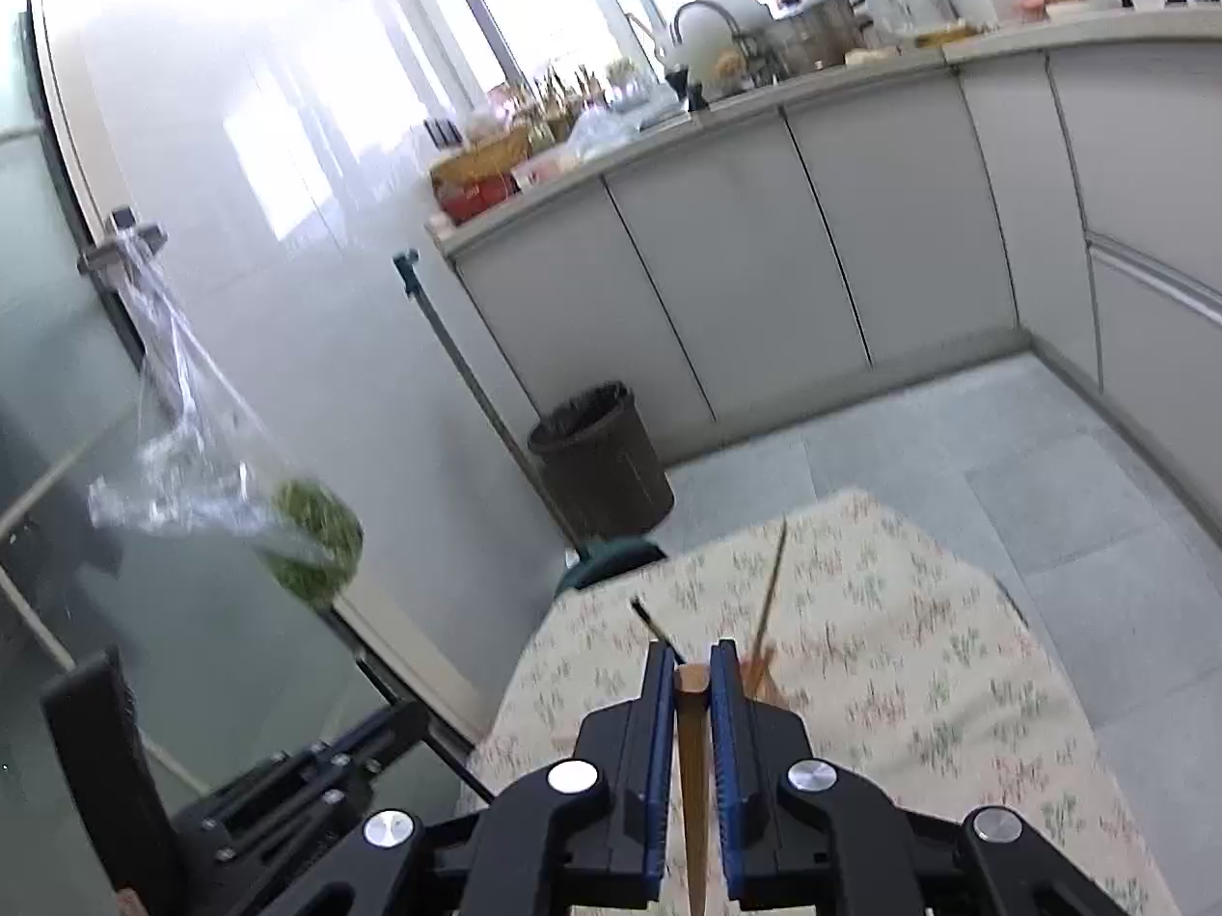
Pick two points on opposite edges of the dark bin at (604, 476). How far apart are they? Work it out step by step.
Real size ≈ 25.3 cm
Opposite edges: (548, 488), (653, 446)
Apparent size = √((653 − 548)² + (488 − 446)²) = 113 px
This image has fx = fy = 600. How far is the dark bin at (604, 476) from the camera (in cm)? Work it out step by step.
Distance from the camera = focal length × real size ÷ apparent size = 600 × 25.3 ÷ 113 = 134.3 cm
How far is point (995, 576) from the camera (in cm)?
87.3
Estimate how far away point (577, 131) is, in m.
1.070
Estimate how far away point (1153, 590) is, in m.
0.702
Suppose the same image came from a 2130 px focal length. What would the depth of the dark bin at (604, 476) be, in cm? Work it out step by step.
Distance from the camera = focal length × real size ÷ apparent size = 2130 × 25.3 ÷ 113 = 476.9 cm
